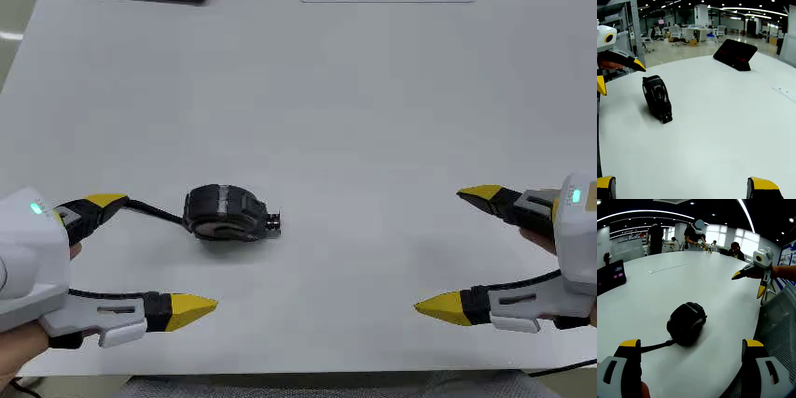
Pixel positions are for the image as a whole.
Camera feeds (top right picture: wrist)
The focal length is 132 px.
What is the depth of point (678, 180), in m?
0.19
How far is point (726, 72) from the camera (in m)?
0.51
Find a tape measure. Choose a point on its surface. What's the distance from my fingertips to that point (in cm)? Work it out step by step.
Where the fingertips would meet: at (685, 173), depth ~ 12.5 cm
Tape measure: at (657, 97), depth ~ 27.6 cm
Forward = object depth - fingertip depth = 27.6 - 12.5 = 15.1 cm
Right of the fingertips ~ -5.5 cm
Down from the fingertips ~ -9.5 cm
Straight-line distance = sqrt(forward**2 + right**2 + down**2) = sqrt(15.1**2 + (-5.5)**2 + (-9.5)**2) = 18.7 cm
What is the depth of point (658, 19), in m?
4.56
